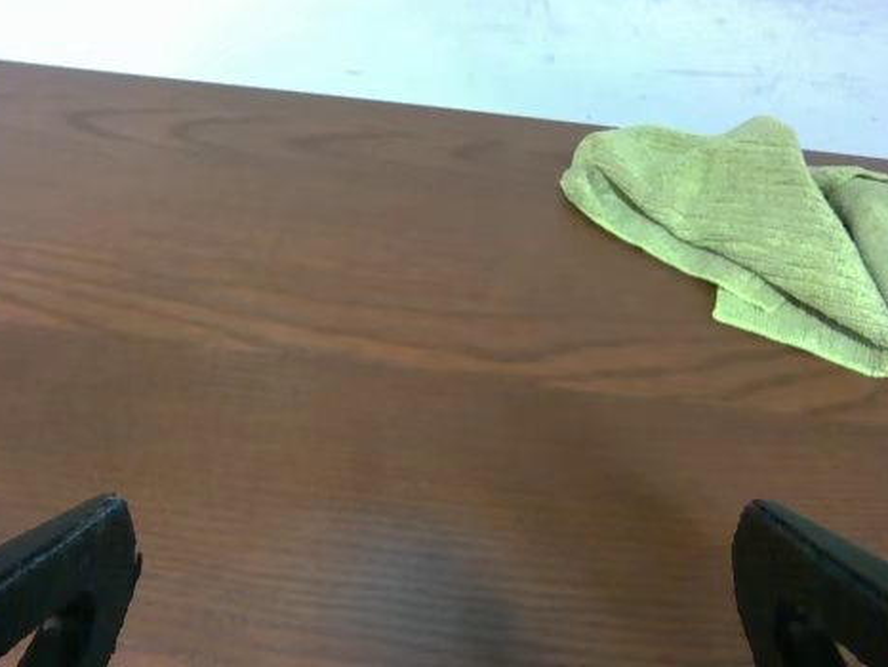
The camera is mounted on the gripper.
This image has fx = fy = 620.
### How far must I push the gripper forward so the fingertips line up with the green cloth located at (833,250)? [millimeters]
267

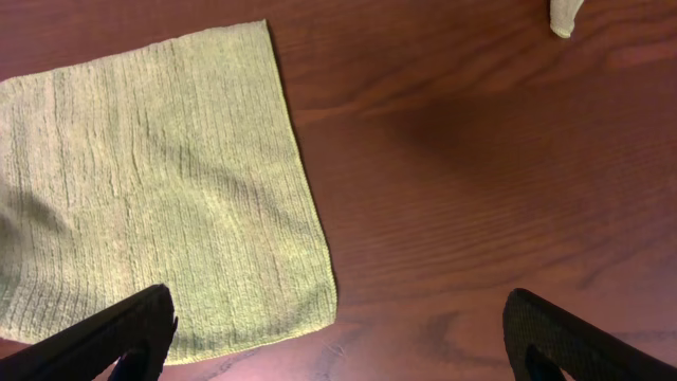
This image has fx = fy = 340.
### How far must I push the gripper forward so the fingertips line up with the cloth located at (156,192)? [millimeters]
211

